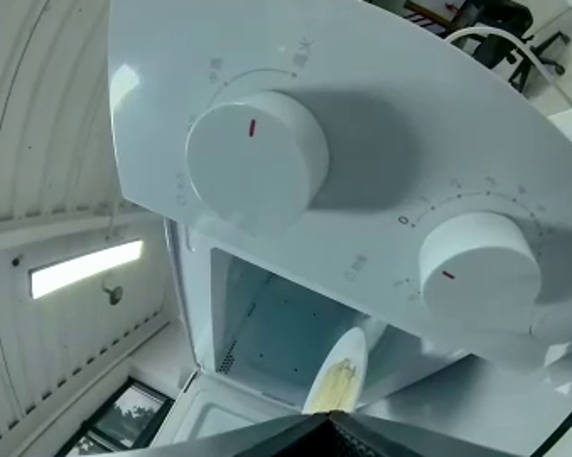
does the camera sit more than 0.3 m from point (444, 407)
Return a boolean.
false

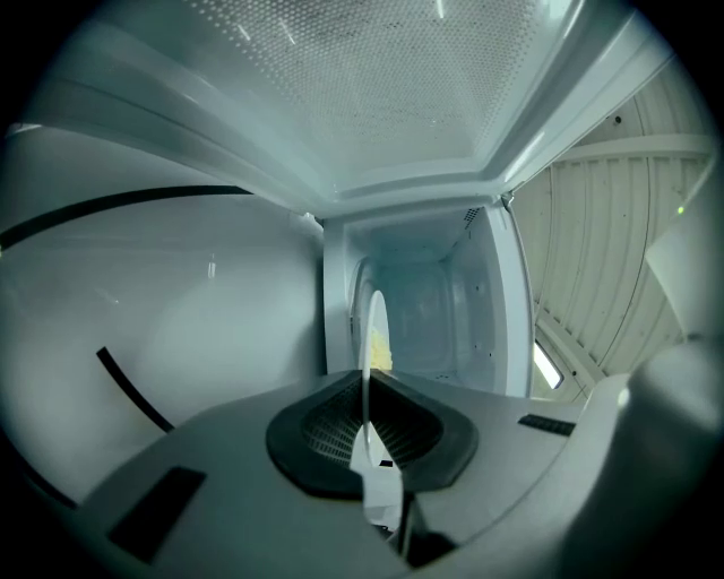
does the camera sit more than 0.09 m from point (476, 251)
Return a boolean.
true

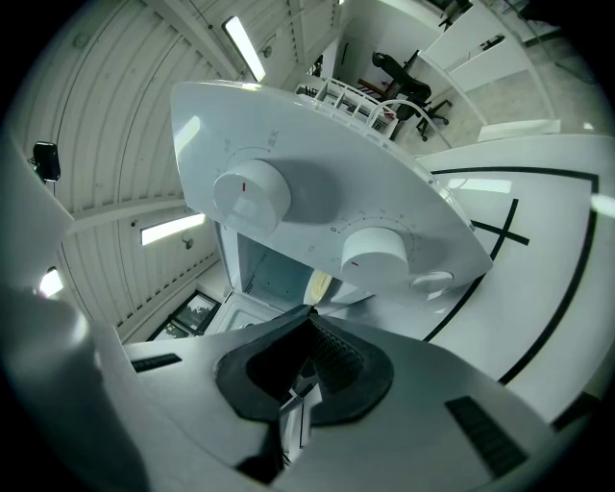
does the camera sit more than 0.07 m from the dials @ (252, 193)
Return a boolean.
false

